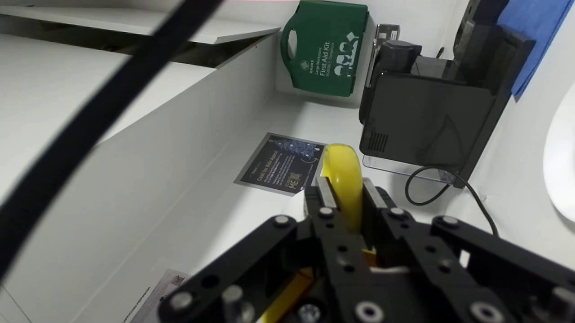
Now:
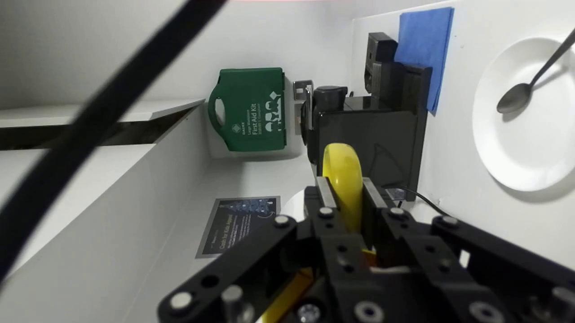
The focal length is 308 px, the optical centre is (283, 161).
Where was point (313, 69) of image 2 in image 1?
[405, 13]
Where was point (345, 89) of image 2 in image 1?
[418, 48]
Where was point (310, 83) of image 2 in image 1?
[396, 29]
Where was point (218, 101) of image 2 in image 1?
[292, 33]
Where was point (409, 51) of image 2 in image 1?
[518, 13]
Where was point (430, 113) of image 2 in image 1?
[513, 97]
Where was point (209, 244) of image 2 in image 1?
[249, 173]
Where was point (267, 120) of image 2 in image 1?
[338, 63]
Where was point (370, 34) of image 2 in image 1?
out of view
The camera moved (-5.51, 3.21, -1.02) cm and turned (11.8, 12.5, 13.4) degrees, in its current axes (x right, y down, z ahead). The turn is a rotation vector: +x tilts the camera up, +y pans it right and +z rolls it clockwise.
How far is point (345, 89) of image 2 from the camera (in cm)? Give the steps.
Match in image 1: (418, 48)
Lens distortion: small
Without the rotation = (418, 48) rotated by (-11.8, -12.5, -13.4) degrees = (320, 103)
Shift in x = 320 − 345 = -25 px
Pixels from centre = 320 − 283 = 37 px
Depth = (focal length × move right − pixels from centre × move ahead) / shift = (308 × (-5.51) − 37 × (-1.02)) / (-25) = (-1697.08 − (-37.74)) / (-25) = -1659.34 / (-25) = 66.4 cm
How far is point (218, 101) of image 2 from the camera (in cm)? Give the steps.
Match in image 1: (292, 33)
Lens distortion: small
Without the rotation = (292, 33) rotated by (-11.8, -12.5, -13.4) degrees = (204, 109)
Shift in x = 204 − 218 = -14 px
Pixels from centre = 204 − 283 = -79 px
Depth = (focal length × move right − pixels from centre × move ahead) / shift = (308 × (-5.51) − (-79) × (-1.02)) / (-14) = (-1697.08 − 80.58) / (-14) = -1777.66 / (-14) = 127.0 cm
